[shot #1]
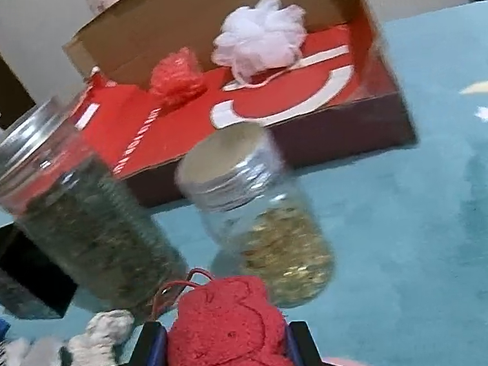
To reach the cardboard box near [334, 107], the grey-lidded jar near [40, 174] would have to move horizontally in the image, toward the right.
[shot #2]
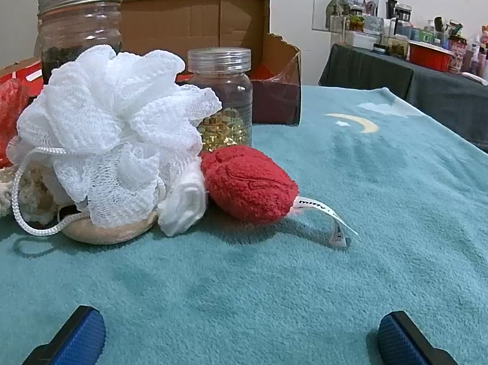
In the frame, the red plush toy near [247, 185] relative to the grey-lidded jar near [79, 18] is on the right.
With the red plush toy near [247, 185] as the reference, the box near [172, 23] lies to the left in the picture.
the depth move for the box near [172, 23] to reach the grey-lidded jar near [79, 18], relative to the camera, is closer
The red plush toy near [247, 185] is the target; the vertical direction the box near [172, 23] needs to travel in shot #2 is down.
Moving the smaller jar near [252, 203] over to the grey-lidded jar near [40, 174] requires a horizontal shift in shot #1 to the left.
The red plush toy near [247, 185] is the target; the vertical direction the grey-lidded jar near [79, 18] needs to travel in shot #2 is down.
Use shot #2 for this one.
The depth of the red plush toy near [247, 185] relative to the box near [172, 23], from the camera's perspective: closer.
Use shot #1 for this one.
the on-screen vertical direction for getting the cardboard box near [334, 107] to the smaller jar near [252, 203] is down
